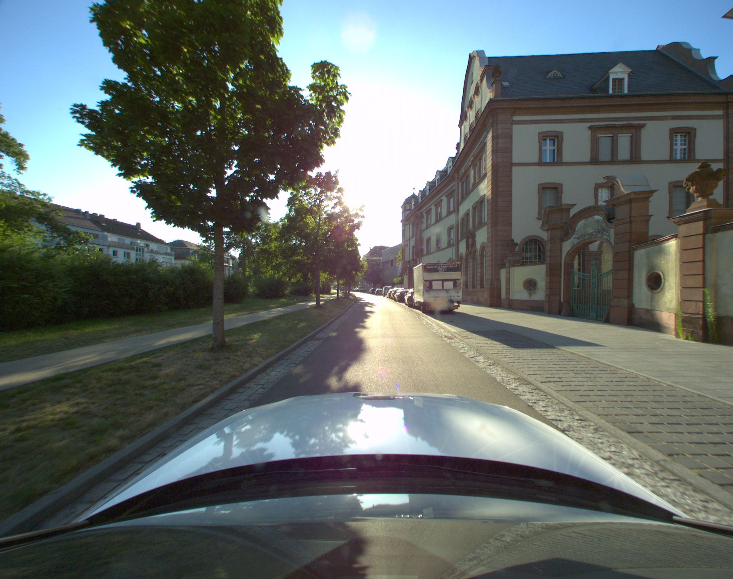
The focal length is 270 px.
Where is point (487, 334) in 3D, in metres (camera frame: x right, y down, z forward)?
(3.82, 1.53, 9.04)

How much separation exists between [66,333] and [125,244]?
69772 millimetres

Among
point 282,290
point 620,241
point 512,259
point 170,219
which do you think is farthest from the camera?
point 282,290

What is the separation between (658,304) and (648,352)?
446 cm

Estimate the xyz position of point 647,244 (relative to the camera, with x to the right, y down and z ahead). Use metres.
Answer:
(9.79, -1.51, 9.73)

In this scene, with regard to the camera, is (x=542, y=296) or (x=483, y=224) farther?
(x=483, y=224)

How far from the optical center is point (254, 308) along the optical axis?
17.9m

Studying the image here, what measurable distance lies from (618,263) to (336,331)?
11.5 metres

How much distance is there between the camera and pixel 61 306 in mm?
7863

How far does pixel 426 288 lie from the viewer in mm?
16345

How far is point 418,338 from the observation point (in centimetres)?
861

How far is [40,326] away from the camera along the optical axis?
8.00 meters

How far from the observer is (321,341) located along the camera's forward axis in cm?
857

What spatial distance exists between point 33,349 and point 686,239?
1667 cm

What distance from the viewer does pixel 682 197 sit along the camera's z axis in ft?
66.4

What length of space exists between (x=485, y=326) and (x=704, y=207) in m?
6.66

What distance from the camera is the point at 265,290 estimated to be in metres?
25.9

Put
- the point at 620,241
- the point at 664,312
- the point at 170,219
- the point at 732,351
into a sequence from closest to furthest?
the point at 170,219
the point at 732,351
the point at 664,312
the point at 620,241

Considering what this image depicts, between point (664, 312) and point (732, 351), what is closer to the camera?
point (732, 351)

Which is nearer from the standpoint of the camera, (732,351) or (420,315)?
(732,351)

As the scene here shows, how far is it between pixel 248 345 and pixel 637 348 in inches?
370

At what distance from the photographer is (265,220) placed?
5.97 m

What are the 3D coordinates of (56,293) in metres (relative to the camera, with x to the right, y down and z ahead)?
(-8.78, 0.15, 7.66)
